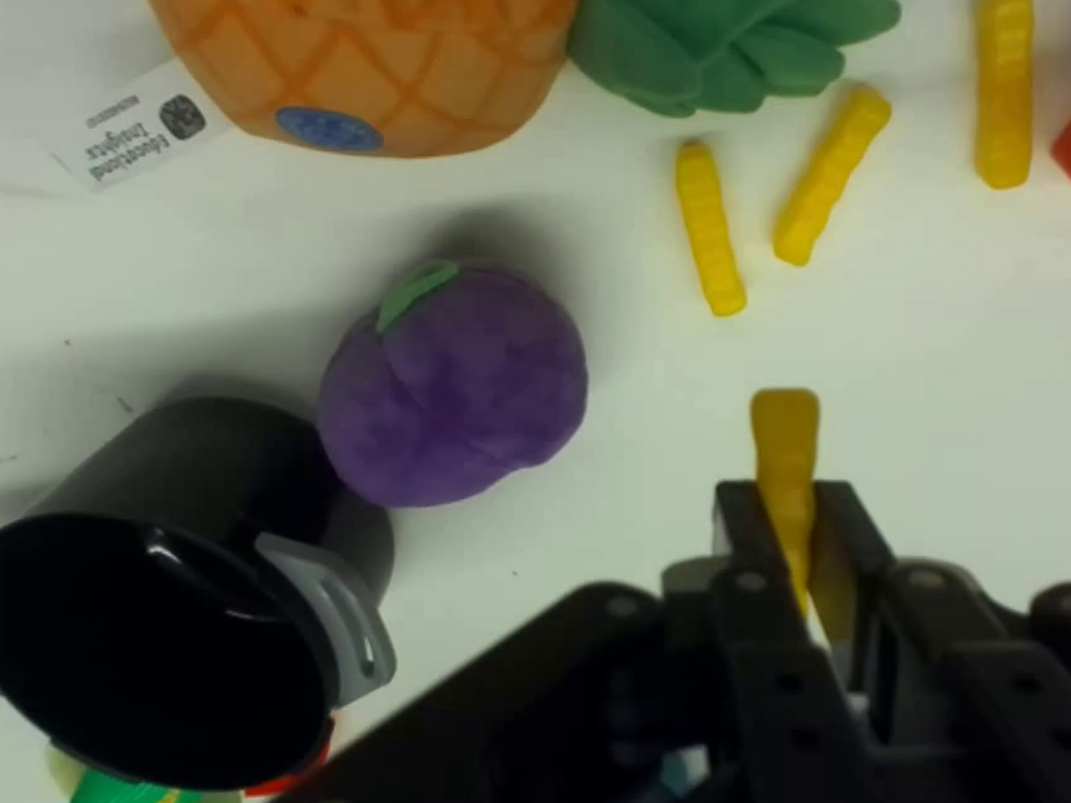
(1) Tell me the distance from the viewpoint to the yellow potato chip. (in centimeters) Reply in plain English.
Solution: I'd say 17.3 cm.
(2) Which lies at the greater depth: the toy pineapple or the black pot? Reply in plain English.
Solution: the black pot
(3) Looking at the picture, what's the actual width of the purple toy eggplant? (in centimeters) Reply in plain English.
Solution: The purple toy eggplant: about 8.2 cm.
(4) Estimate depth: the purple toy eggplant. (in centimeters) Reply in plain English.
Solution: I'd estimate 25.5 cm.
